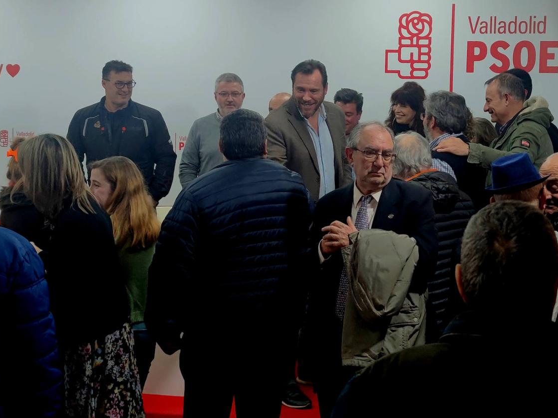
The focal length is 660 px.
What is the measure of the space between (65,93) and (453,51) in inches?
130

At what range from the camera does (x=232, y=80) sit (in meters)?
4.57

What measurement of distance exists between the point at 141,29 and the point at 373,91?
2.04 meters

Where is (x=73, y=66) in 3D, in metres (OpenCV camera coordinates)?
(-1.78, -1.24, 5.74)

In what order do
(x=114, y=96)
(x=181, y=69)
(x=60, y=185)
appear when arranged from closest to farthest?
(x=60, y=185)
(x=114, y=96)
(x=181, y=69)

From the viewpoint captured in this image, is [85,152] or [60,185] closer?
[60,185]

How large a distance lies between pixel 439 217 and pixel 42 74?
437 cm

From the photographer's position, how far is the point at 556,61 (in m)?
5.02

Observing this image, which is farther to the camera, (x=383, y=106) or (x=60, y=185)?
(x=383, y=106)

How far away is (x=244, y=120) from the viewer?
7.67ft

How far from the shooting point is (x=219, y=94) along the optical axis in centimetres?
460

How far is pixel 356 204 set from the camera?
248cm

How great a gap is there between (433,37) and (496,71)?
549mm

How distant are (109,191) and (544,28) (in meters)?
3.68

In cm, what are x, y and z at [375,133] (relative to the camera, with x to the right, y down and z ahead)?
(36, -28, 244)

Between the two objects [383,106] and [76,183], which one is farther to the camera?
[383,106]

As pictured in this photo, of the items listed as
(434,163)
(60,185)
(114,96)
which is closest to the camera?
(60,185)

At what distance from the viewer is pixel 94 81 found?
573 cm

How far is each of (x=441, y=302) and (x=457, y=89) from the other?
9.70 feet

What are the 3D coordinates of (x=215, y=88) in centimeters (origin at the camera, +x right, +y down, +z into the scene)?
(-45, -86, 471)

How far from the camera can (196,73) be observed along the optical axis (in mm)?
5571

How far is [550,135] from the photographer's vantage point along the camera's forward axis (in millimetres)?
3909

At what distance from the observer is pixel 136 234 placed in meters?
2.82
